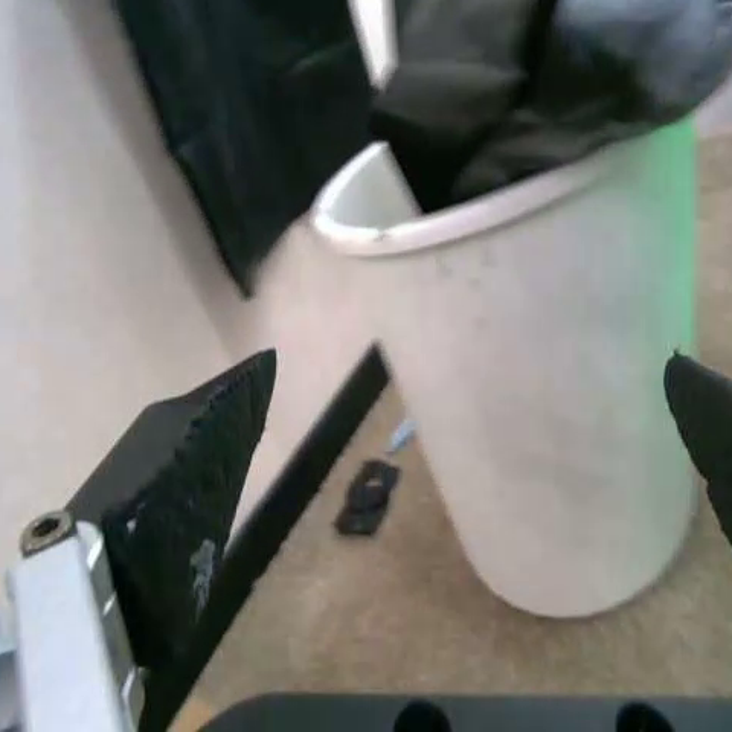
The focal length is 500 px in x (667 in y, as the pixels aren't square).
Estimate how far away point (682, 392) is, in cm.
11.3
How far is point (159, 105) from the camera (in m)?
0.390
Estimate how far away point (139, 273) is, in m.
0.443
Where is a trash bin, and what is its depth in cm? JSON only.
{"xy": [528, 305], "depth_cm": 26.2}
